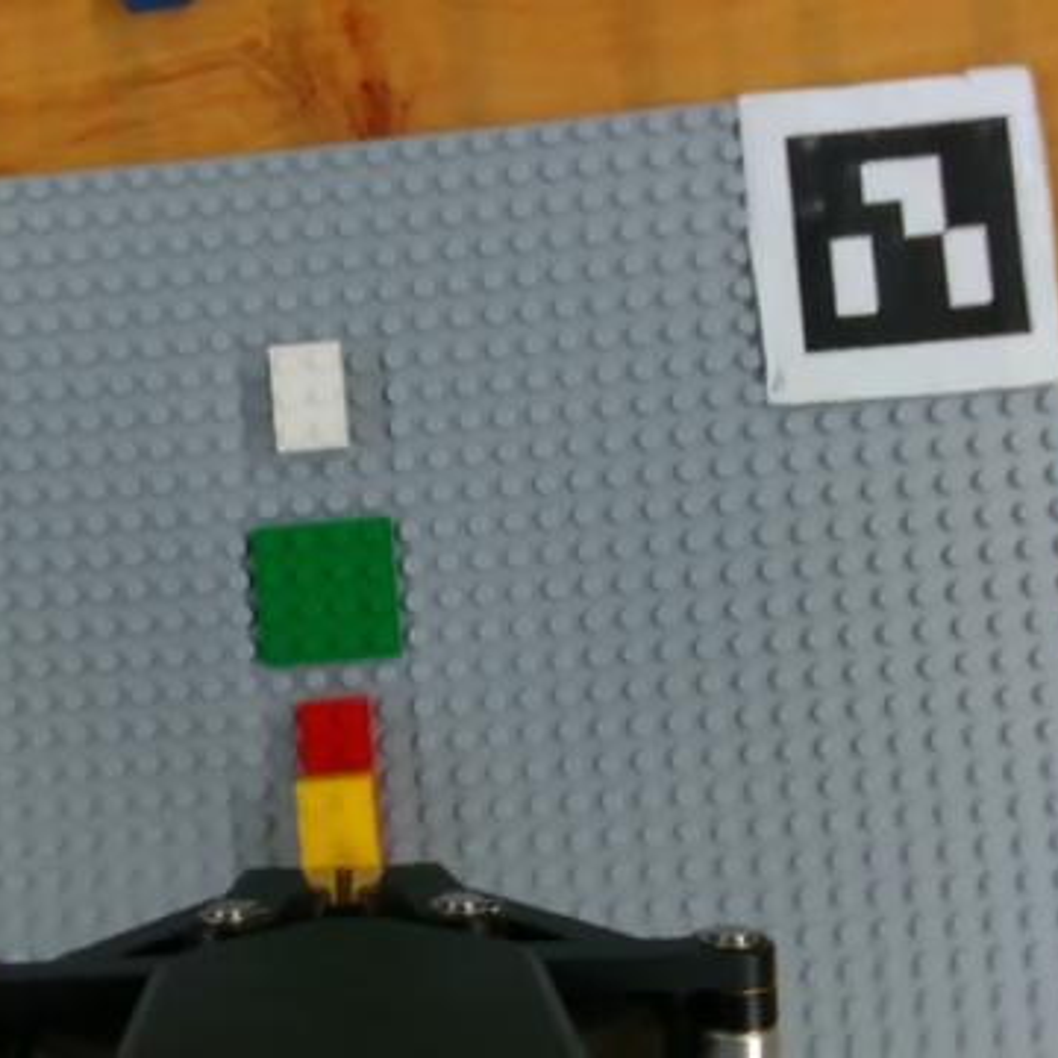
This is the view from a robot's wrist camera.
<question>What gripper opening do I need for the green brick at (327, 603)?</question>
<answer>3.1cm</answer>
